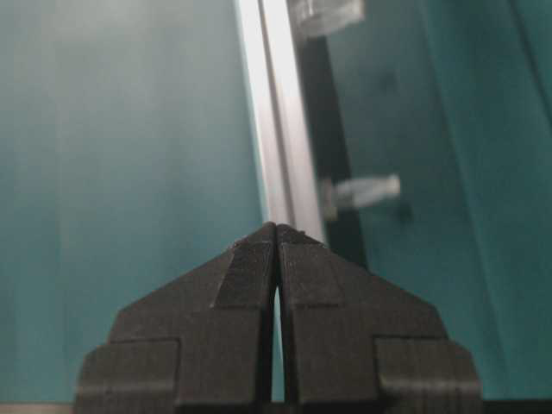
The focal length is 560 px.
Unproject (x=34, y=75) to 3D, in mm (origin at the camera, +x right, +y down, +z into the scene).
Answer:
(-176, -104, 415)

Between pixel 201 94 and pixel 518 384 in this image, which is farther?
pixel 201 94

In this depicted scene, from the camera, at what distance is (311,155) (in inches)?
12.71

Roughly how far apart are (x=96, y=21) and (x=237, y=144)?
0.494 ft

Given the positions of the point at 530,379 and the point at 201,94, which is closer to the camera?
the point at 530,379

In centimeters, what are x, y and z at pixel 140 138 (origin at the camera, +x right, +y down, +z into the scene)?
(-9.3, -5.4, 39.4)

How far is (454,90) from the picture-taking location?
36.8cm

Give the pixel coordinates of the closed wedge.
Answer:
[276, 228]

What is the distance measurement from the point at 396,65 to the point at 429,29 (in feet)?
0.113

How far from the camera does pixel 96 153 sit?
39.5cm

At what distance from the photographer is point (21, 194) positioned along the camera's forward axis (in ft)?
1.281

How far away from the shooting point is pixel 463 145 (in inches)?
14.15

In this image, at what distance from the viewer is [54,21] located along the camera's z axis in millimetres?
425

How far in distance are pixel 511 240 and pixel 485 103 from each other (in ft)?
0.300

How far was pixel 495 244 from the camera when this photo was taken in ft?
1.112

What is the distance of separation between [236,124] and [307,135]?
75mm

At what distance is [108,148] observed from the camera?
0.395m

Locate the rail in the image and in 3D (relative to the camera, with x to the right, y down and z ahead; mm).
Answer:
(276, 113), at (2, -60, 332)
